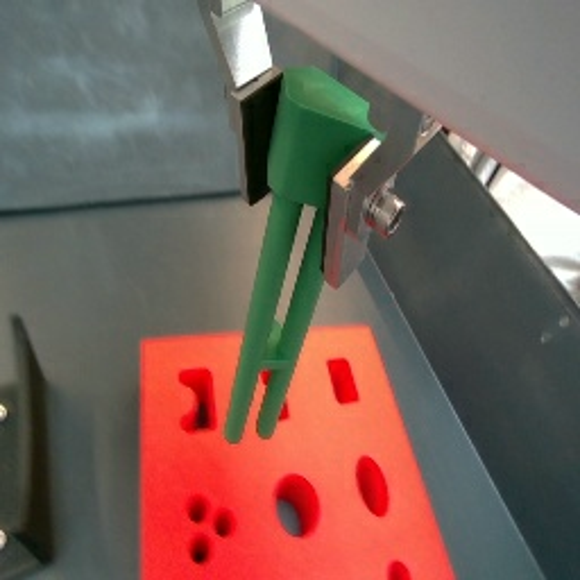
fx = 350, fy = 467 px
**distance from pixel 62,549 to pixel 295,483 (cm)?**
18.1 cm

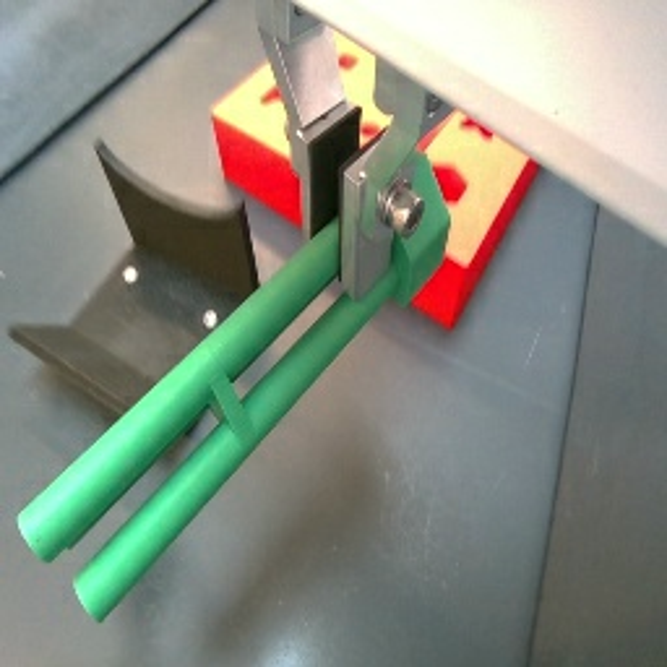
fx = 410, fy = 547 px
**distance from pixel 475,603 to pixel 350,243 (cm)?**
15.7 cm

